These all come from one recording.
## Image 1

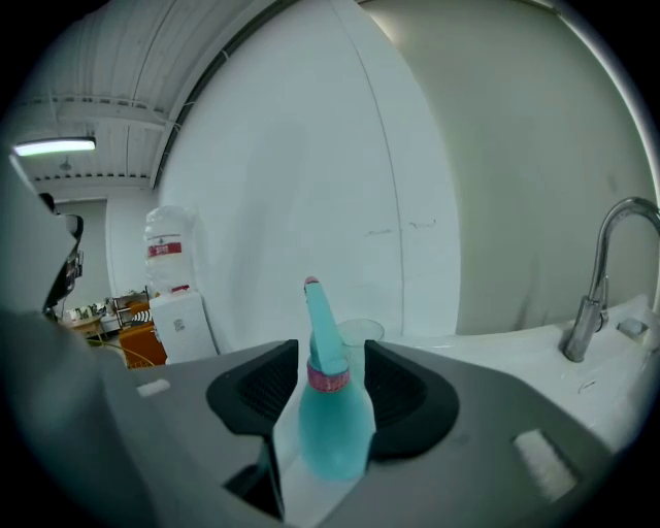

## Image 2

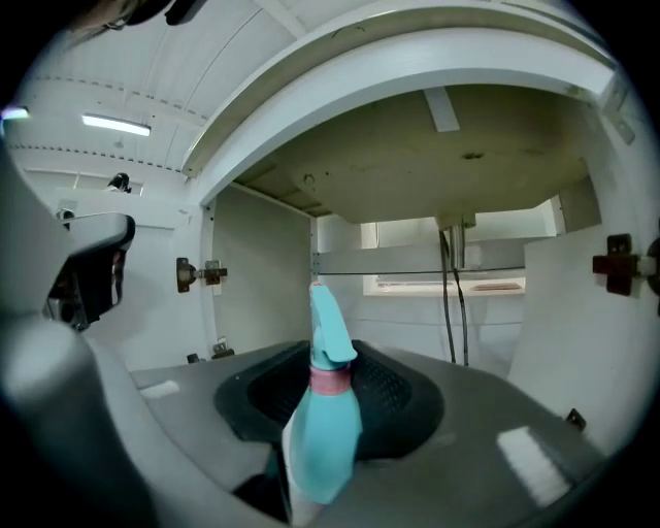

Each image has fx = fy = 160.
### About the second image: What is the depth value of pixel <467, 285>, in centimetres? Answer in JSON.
{"estimate_cm": 45.6}

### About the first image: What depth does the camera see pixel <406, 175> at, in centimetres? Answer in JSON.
{"estimate_cm": 22.5}

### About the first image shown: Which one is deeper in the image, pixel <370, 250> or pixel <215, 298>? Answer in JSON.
{"estimate": "pixel <215, 298>"}

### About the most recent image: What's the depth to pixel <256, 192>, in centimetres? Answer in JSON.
{"estimate_cm": 39.0}

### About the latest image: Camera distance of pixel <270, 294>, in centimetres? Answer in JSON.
{"estimate_cm": 43.8}

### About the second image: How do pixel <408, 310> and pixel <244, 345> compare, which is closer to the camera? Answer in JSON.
{"estimate": "pixel <244, 345>"}

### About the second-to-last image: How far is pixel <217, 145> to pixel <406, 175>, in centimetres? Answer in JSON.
{"estimate_cm": 79.3}

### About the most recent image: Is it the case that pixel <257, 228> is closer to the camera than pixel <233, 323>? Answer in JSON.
{"estimate": false}

